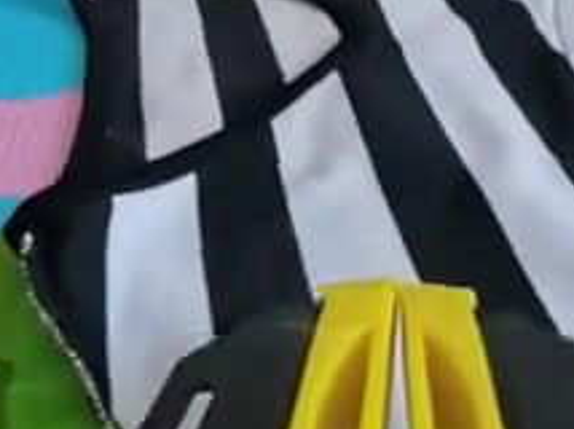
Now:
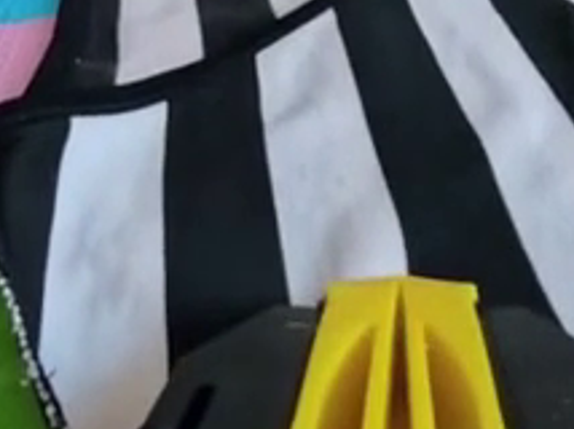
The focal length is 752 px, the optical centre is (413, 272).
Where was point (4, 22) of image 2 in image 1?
[38, 93]
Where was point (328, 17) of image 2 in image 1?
[334, 79]
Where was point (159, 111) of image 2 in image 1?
[189, 182]
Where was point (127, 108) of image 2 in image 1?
[160, 182]
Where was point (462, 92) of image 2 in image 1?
[460, 143]
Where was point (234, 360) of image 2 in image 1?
on the gripper
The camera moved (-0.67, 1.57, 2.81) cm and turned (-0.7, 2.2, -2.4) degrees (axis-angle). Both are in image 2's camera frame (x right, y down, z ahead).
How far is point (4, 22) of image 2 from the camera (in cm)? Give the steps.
Same point in image 1: (38, 93)
Lens distortion: too large to triangulate
Depth ≈ 32.7 cm
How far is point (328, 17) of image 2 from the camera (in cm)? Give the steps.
Same point in image 1: (334, 79)
Lens distortion: too large to triangulate
Depth ≈ 31.6 cm
